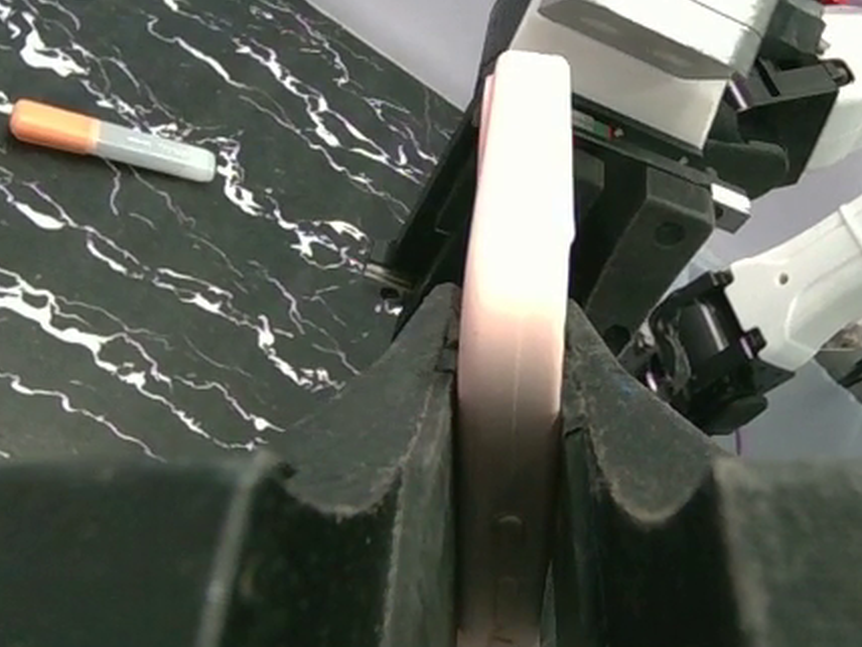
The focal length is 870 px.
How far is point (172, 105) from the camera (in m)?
0.589
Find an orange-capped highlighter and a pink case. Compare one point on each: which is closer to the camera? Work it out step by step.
Orange-capped highlighter: pixel (47, 123), depth ~ 49.9 cm
Pink case: pixel (520, 218), depth ~ 11.1 cm
Comparison: 11.1 < 49.9
Closer to the camera: pink case
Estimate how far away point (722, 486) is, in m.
0.035
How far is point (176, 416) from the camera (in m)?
0.450
